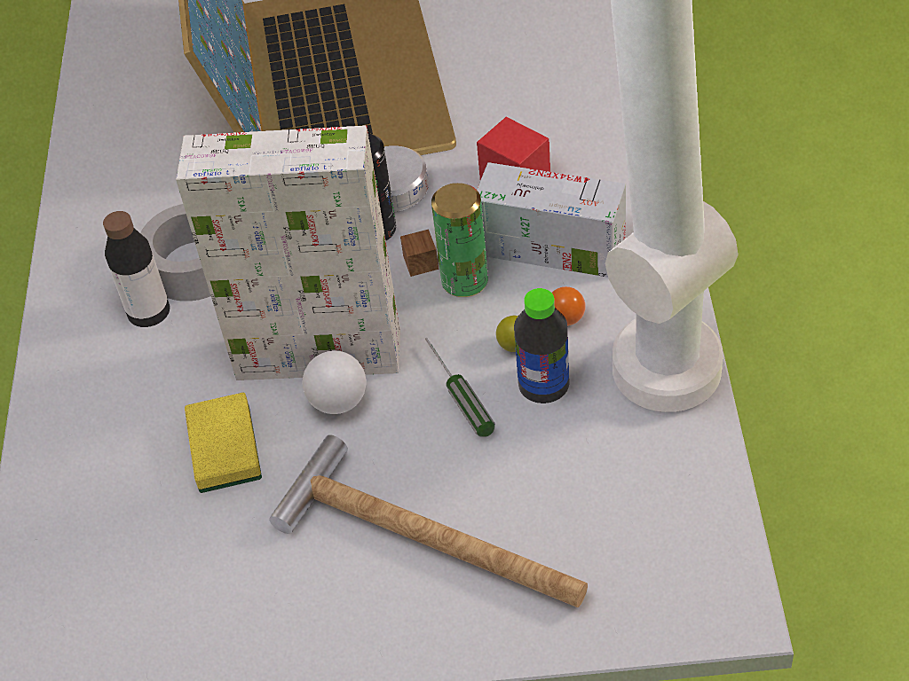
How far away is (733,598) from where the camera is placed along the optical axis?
4.769ft

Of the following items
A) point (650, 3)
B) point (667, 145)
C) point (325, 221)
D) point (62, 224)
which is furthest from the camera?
point (62, 224)

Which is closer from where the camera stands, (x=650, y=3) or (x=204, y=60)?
(x=650, y=3)

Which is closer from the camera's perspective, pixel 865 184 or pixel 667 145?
pixel 667 145

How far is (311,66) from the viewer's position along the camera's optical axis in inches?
78.05

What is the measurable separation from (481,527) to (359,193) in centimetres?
35.2

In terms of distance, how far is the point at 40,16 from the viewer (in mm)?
3177

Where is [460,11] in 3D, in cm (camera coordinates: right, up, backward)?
(0.8, 43.8, -205.2)

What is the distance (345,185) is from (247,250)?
0.444 feet

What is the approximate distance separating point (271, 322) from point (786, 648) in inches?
23.92

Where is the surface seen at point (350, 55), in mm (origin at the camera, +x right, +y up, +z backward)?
(-135, 369, -1991)

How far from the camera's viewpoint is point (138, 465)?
161.0 centimetres

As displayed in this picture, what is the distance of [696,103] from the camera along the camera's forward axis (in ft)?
4.45

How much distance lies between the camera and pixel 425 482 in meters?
1.57

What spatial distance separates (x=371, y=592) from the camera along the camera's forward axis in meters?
1.49

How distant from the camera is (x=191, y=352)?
1704mm

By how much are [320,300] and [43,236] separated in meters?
0.45

